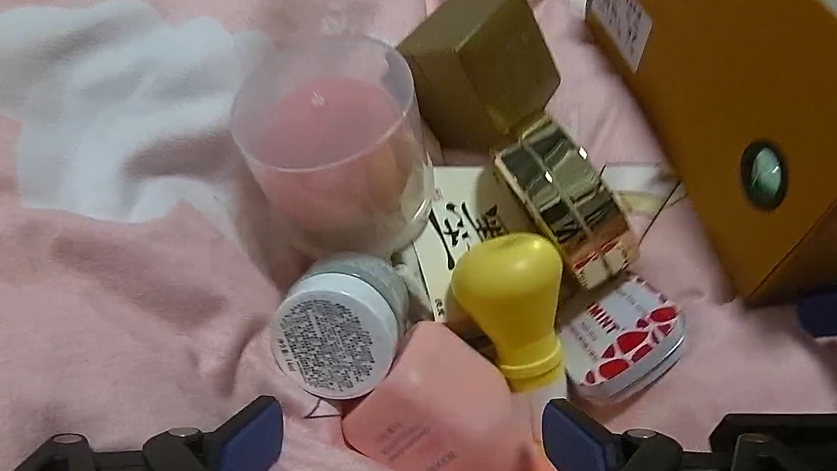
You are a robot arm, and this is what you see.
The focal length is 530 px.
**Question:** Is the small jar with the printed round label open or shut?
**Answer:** It's shut.

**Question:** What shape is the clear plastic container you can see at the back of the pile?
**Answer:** It's a cylinder with a round rim.

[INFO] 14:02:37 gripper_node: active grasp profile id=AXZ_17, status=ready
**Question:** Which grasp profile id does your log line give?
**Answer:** The log line gives the grasp profile id as AXZ_17.

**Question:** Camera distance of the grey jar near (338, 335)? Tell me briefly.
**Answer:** In camera coordinates, the grey jar near (338, 335) has a depth of 15.8 cm.

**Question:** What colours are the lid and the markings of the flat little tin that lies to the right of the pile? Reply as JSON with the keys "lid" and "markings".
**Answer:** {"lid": "white", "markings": "red"}

